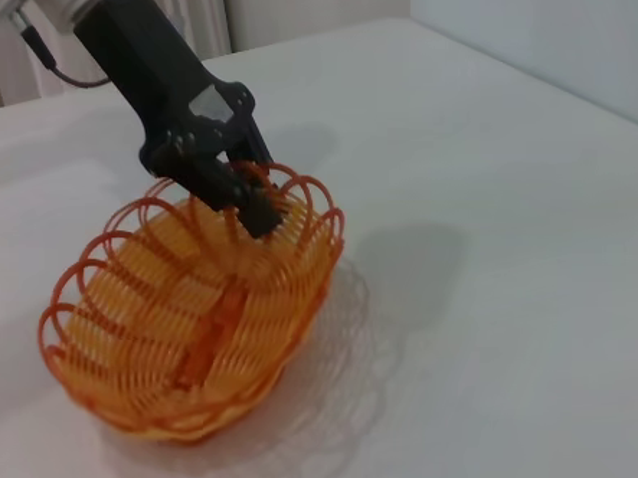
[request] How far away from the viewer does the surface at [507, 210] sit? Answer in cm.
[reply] 51.1
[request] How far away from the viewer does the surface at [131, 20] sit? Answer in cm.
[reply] 40.3
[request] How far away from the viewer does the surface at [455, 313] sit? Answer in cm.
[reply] 43.0
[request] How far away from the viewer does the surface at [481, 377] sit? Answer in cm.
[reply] 38.9
